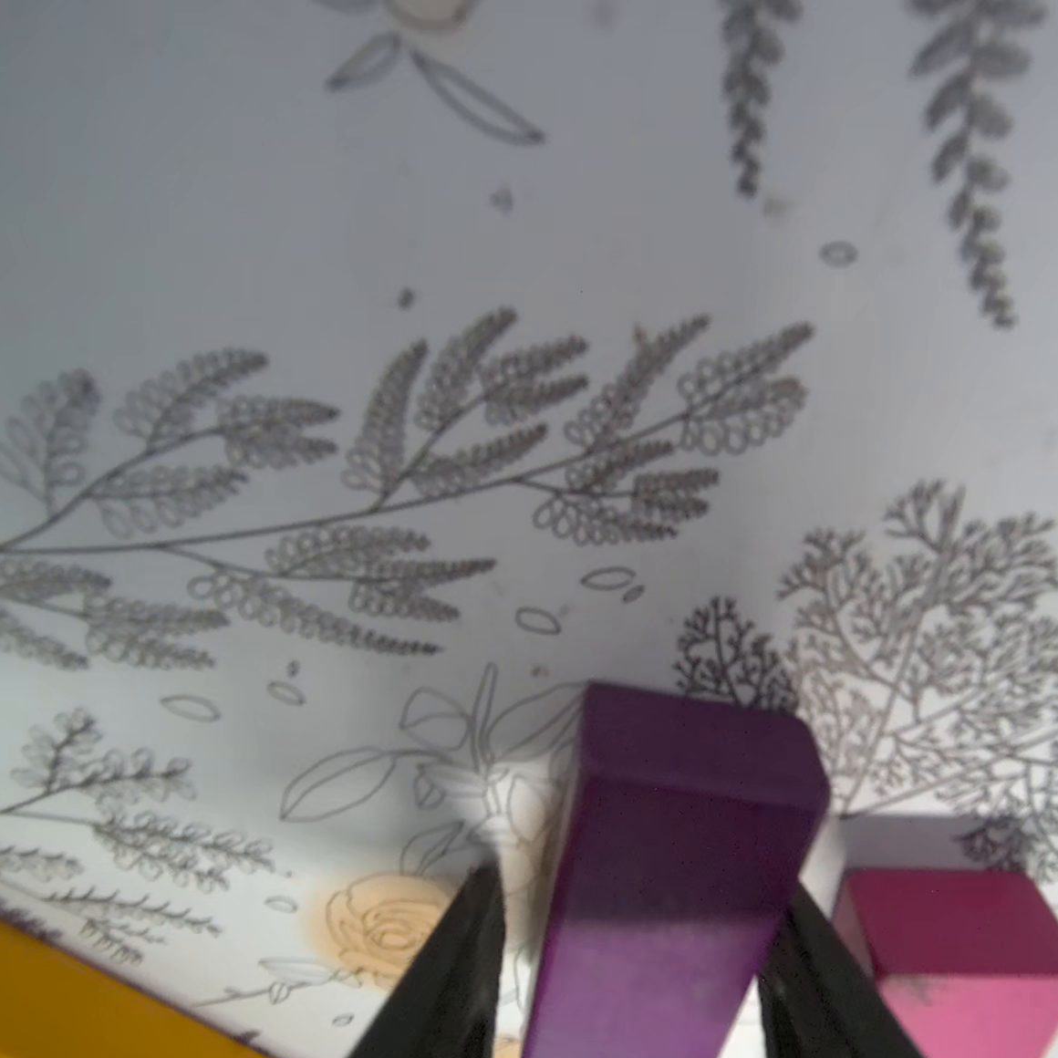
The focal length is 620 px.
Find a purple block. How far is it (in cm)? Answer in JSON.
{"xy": [700, 781], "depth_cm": 7.2}
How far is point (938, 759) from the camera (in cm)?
8.4
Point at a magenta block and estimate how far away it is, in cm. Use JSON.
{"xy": [968, 951], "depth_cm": 8.3}
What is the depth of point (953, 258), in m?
0.058
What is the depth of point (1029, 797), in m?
0.087
